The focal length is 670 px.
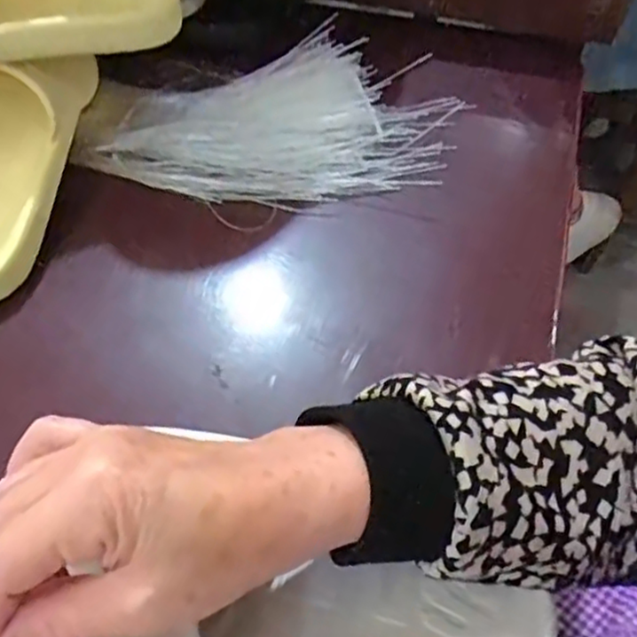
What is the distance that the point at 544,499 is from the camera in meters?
0.29

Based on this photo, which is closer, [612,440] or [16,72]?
[612,440]

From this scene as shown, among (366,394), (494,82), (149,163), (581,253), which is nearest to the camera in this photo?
(366,394)

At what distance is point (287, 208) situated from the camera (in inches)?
18.64

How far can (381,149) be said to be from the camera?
19.54 inches

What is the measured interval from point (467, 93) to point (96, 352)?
1.162 ft

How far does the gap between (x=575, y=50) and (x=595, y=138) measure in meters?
1.12

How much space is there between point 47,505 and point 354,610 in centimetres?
15.7

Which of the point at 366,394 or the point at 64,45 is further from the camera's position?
the point at 64,45

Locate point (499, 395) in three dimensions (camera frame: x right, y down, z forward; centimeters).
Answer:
(8.2, 3.4, 30.3)

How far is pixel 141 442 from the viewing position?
9.08 inches

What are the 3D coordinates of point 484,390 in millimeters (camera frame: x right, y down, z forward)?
(75, 33, 306)

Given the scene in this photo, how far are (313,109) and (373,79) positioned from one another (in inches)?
2.37

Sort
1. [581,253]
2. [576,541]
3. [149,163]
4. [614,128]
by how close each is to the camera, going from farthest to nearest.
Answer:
[614,128] → [581,253] → [149,163] → [576,541]

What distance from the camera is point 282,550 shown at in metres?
0.23

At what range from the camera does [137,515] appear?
211mm

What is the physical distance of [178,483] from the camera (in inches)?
8.70

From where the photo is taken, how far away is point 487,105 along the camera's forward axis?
0.54 m

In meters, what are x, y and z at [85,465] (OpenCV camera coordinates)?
(-0.075, 0.047, 0.216)

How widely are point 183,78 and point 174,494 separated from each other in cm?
40.6

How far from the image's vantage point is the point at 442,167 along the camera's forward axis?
49.6cm

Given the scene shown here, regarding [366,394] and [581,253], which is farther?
[581,253]

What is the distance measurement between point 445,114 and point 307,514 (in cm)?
38.1
